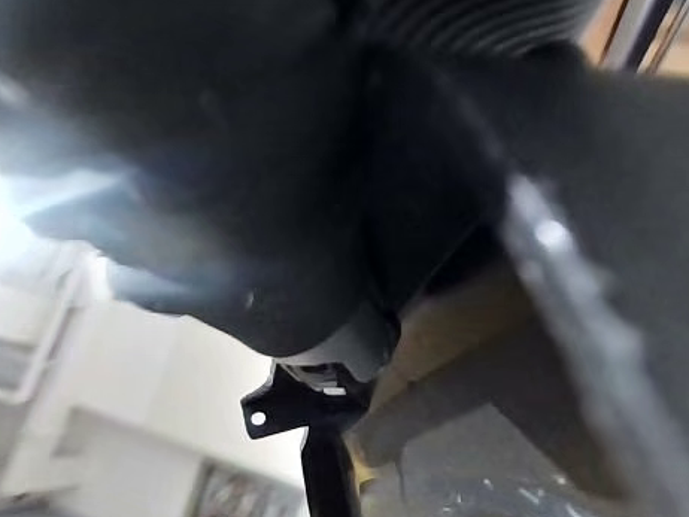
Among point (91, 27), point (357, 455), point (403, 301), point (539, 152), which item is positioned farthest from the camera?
point (357, 455)

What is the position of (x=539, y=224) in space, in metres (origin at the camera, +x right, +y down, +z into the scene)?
(0.027, -0.005, 0.062)

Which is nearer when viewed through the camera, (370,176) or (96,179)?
(96,179)

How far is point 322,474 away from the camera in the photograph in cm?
16.0

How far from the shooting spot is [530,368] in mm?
88

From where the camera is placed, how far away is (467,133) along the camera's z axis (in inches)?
2.64

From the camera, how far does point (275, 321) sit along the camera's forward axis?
0.274ft

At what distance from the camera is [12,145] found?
0.175 feet

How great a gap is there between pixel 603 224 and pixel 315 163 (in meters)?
0.04

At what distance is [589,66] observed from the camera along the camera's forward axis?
0.07 metres

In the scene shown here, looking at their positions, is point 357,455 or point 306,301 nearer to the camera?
point 306,301

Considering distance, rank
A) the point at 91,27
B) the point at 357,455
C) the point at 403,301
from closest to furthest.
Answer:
the point at 91,27, the point at 403,301, the point at 357,455

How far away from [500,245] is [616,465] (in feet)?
0.13

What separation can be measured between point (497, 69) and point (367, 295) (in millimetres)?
46

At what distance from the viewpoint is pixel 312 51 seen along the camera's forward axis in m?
0.05

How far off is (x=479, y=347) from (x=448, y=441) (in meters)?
0.03

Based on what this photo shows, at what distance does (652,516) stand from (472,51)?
71 mm

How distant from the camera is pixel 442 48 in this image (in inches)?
2.80

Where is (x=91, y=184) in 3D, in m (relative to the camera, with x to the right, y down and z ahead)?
(-0.031, -0.009, 0.058)

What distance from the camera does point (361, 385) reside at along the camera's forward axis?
140mm

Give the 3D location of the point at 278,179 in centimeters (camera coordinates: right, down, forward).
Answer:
(-0.9, -1.0, 6.2)

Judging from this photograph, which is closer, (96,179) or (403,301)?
(96,179)

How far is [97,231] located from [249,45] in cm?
3.4
